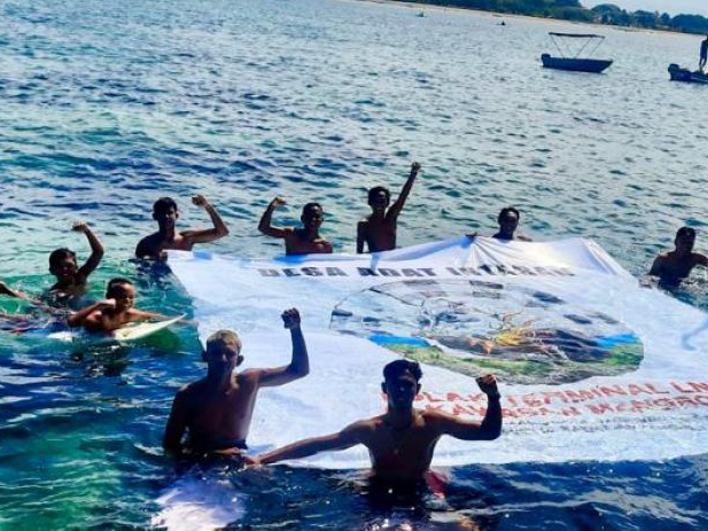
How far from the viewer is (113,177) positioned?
84.1 ft

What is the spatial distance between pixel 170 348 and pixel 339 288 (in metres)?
2.65

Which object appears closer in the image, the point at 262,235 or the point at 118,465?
the point at 118,465

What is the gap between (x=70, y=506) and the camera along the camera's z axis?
9.61m

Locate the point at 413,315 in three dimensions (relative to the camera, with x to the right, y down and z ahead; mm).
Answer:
(903, 753, 13467)

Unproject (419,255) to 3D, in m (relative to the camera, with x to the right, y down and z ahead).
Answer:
(1.16, -0.18, 15.81)

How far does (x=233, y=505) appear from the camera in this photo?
31.3 ft

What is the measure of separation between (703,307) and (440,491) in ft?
31.0

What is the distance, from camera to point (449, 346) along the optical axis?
40.9 ft

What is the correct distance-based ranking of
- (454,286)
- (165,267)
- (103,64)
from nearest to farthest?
(454,286)
(165,267)
(103,64)

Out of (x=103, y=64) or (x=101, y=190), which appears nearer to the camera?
(x=101, y=190)

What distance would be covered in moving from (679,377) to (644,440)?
172 cm

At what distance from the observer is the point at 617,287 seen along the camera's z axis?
15199mm

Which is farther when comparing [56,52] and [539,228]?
[56,52]

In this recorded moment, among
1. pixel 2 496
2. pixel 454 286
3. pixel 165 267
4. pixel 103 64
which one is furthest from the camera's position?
pixel 103 64

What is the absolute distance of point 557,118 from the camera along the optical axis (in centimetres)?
4979

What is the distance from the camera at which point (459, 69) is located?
78.9 m

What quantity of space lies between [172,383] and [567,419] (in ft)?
17.6

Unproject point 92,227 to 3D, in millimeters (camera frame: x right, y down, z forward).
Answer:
(-5577, -821, 20493)

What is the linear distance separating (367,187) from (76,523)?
19434 mm

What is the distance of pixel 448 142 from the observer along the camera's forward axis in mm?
37655

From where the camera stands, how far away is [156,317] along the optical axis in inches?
574

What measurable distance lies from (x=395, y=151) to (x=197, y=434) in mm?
25345
